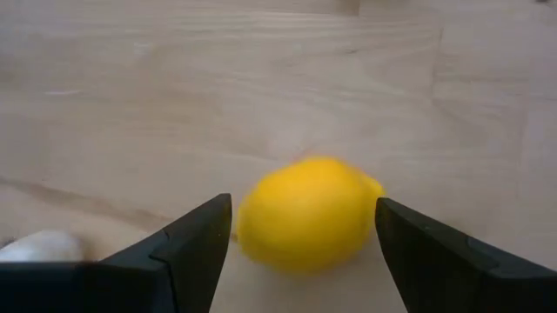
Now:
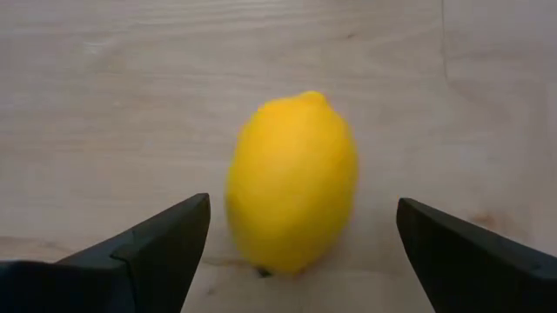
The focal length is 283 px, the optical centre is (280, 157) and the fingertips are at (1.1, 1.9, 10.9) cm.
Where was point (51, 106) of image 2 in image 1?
[105, 95]
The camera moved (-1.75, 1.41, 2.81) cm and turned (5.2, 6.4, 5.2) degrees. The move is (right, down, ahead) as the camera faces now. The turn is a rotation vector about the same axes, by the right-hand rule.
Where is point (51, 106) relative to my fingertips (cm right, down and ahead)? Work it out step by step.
In image 1: (105, 95)
Lens distortion: small
Corrected for the turn = (105, 95) rotated by (-5.2, -6.4, -5.2) degrees = (57, 136)
Shift in y = 136 − 106 = 30 px
Pixels from centre = 136 − 157 = -21 px
Depth = (focal length × move down − pixels from centre × move ahead) / shift = (283 × 1.41 − (-21) × 2.81) / 30 = (399.03 − (-59.01)) / 30 = 458.04 / 30 = 15.3 cm
Right of the camera = (x − centre x) × depth / focal length = (51 − 280) × 15.3 / 283 = -12.4 cm
Down from the camera = (y − centre y) × depth / focal length = (106 − 157) × 15.3 / 283 = -2.8 cm
From the fingertips = (right, down, depth) − fingertips = (-12.4, -2.8, 15.3) − (1.1, 1.9, 10.9) = (-13.5, -4.7, 4.4) cm
Would the fingertips close on that exact spot? no
